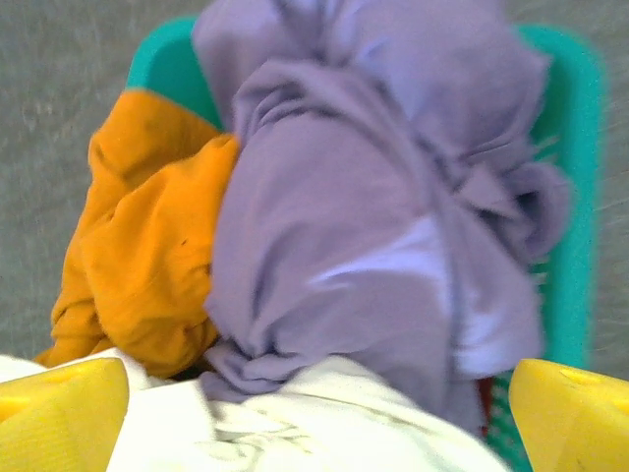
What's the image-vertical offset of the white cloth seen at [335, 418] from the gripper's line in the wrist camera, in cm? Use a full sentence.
In the tool frame, the up-or-down offset from the tool line to the white cloth seen at [335, 418] is 6.7 cm down.
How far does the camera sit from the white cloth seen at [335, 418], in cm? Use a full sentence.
The camera sees the white cloth seen at [335, 418] at a depth of 16.0 cm.
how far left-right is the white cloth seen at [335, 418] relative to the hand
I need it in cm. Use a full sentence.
Relative to the jaws, the side-to-side position of the white cloth seen at [335, 418] is 0.7 cm right.
